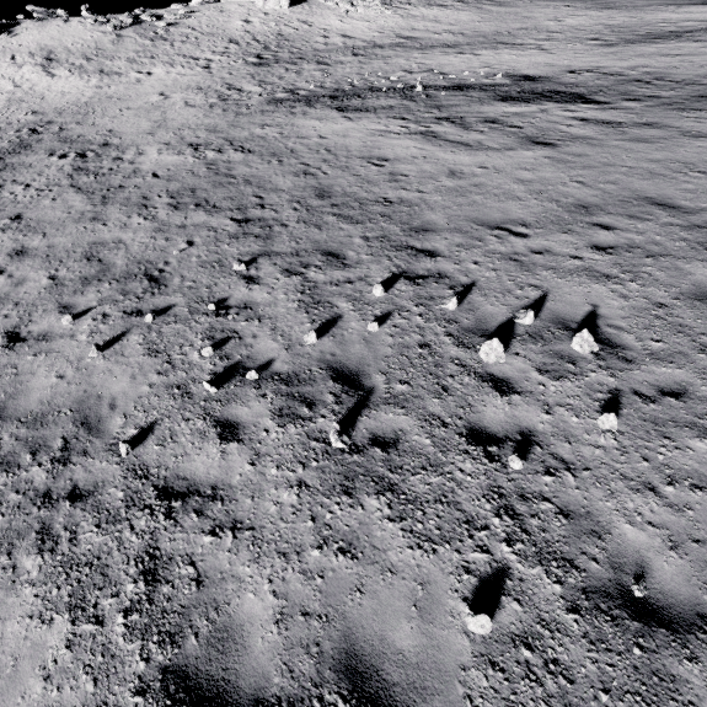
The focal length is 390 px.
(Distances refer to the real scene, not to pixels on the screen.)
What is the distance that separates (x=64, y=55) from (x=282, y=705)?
5064cm

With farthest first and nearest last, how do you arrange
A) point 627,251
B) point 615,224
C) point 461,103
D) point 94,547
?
point 461,103
point 615,224
point 627,251
point 94,547

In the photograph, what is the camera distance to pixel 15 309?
919cm

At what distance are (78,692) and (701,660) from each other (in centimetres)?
564

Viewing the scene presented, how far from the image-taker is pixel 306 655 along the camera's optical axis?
383 cm

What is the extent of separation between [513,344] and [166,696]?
6085mm

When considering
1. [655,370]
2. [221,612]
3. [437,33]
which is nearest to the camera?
[221,612]

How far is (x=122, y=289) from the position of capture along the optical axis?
30.4 feet

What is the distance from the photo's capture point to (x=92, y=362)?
7470 millimetres

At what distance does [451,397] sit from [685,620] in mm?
3278

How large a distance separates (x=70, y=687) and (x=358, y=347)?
5.19 metres

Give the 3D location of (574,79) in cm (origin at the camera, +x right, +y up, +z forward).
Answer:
(1168, 1446, 1984)

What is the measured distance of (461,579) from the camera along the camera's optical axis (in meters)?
4.09

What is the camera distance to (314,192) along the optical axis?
12276 mm

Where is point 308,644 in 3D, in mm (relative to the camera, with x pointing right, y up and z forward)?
(-427, -2792, 3890)

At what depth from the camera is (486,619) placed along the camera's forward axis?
373cm

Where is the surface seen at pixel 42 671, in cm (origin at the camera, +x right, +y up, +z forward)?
(-302, -309, 405)

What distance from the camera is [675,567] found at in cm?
391

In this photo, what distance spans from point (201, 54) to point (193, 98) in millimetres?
13503

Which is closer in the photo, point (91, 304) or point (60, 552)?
point (60, 552)

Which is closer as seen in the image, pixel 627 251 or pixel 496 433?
pixel 496 433

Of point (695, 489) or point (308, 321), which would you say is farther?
point (308, 321)

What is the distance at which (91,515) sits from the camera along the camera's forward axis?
5.19m
